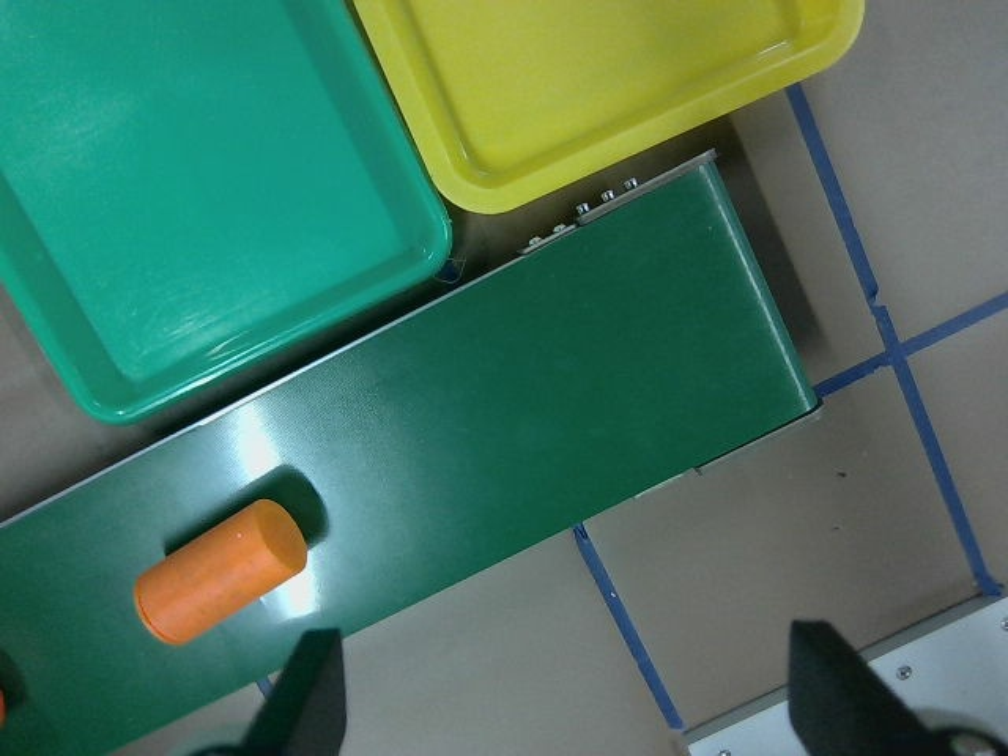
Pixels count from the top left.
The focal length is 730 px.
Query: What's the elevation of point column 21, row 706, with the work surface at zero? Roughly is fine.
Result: 0.07 m
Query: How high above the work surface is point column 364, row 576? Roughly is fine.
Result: 0.07 m
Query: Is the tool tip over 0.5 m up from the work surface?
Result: nope
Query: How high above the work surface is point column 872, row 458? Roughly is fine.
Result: 0.00 m
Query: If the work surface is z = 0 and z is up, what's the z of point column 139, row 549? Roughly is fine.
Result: 0.07 m
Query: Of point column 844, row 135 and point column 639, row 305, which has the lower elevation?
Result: point column 844, row 135
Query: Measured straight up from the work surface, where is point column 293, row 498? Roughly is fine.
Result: 0.07 m
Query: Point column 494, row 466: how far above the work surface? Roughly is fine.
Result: 0.07 m
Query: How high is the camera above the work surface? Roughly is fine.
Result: 0.46 m
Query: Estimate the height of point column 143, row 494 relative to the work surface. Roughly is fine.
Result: 0.07 m
